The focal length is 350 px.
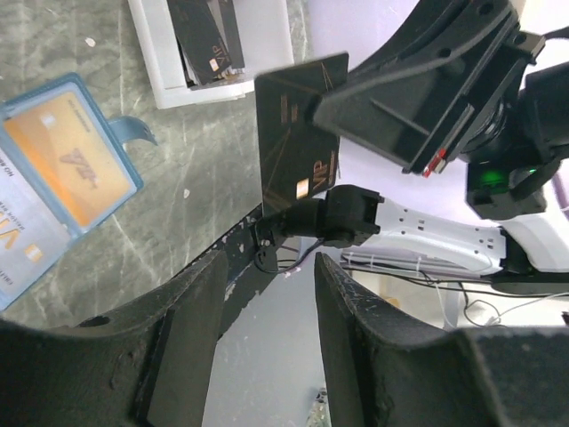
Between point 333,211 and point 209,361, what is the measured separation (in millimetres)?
388

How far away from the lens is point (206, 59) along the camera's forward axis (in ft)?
1.159

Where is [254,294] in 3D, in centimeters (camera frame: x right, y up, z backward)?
(-4.2, -11.4, -50.3)

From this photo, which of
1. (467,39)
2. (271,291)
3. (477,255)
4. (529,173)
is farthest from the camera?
(271,291)

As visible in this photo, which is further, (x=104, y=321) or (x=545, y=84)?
(x=545, y=84)

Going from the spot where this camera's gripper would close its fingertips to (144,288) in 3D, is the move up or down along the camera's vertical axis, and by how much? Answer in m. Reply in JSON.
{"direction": "down", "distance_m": 0.051}

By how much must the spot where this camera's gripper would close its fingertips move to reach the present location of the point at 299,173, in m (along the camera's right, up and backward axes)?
(0.007, 0.042, -0.048)

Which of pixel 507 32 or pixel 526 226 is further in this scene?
pixel 526 226

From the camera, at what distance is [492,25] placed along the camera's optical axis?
7.16 inches

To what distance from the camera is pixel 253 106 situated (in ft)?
1.595

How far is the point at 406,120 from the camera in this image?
202 millimetres

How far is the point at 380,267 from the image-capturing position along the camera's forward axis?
849mm

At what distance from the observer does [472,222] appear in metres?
0.726

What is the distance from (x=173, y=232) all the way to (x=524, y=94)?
0.323 m

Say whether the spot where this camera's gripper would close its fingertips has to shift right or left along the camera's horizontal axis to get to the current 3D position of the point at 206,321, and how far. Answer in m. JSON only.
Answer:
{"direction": "left", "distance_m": 0.027}

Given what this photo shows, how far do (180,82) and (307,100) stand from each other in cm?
17.3

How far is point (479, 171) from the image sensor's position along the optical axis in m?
0.298

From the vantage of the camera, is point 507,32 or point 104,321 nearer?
point 104,321

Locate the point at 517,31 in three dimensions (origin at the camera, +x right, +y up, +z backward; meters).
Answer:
(0.130, 0.102, -0.191)

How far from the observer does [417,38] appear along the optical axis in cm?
19.7

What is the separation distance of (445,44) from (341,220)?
312mm

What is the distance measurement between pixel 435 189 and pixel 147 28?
0.638 metres

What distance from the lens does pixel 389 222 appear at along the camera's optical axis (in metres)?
0.486

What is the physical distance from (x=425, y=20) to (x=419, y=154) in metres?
0.077

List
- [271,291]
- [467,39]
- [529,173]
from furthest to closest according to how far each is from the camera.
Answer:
[271,291]
[529,173]
[467,39]

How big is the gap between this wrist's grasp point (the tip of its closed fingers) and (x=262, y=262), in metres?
0.367

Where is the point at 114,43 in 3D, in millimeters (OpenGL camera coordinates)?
(-142, 144, -288)
